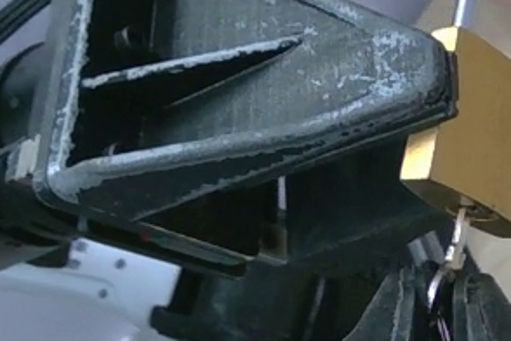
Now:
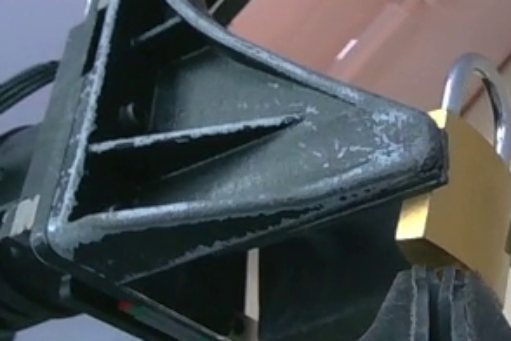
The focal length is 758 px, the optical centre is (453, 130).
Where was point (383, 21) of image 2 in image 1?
out of view
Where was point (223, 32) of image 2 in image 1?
moved
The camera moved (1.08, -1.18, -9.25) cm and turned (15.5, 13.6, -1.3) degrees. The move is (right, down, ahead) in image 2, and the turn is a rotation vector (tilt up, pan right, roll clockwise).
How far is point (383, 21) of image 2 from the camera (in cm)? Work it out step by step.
Match in image 1: out of view, so can't triangulate
Depth by eye ≈ 52.1 cm
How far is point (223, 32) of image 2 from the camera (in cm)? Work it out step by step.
Match in image 1: it moved, so can't triangulate
Depth by eye ≈ 18.3 cm
